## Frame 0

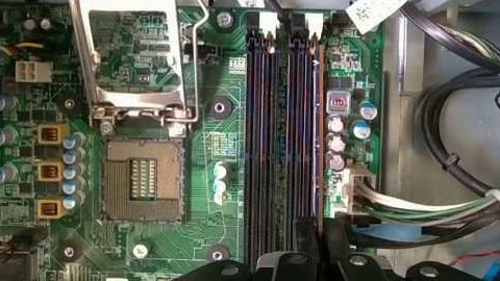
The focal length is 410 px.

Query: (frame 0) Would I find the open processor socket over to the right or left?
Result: Left
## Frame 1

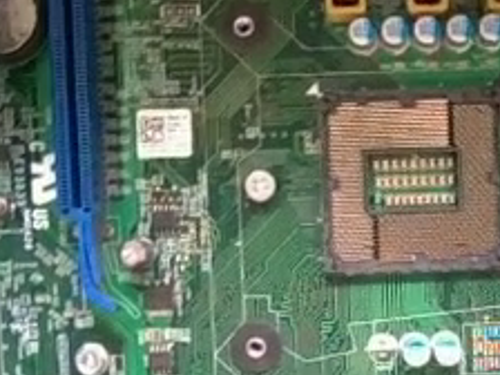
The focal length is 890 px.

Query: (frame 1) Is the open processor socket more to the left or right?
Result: Right
